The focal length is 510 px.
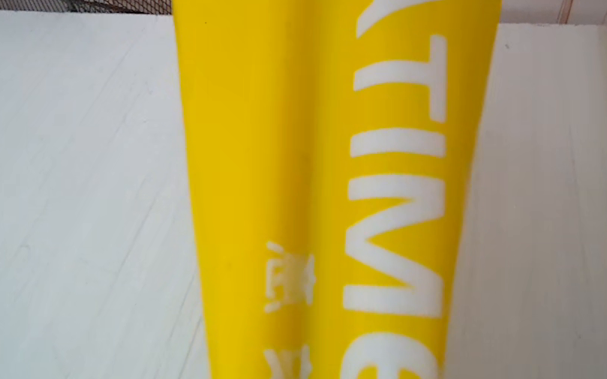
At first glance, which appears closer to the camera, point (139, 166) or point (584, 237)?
point (584, 237)

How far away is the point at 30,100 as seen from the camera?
0.239m

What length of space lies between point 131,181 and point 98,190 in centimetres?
1.3

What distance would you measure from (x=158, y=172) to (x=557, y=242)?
0.145 meters

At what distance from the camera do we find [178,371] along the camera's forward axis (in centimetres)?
15.3

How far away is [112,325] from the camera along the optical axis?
0.165m

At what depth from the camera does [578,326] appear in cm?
14.2

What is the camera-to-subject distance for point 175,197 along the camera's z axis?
19.2 centimetres

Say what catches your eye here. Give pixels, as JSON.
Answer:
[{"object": "held bag", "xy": [322, 106]}]

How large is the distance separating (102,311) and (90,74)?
0.408 feet

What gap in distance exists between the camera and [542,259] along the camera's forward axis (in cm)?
15.5

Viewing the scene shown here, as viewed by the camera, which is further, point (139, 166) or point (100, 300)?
point (139, 166)

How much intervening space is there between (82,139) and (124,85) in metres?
0.033

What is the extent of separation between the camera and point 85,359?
0.525 feet

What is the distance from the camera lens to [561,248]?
0.155 metres

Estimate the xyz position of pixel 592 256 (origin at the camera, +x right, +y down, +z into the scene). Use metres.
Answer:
(0.087, 0.018, 0.152)

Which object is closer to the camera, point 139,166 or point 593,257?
point 593,257

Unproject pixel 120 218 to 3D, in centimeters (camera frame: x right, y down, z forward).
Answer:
(-6.9, 1.0, 19.0)
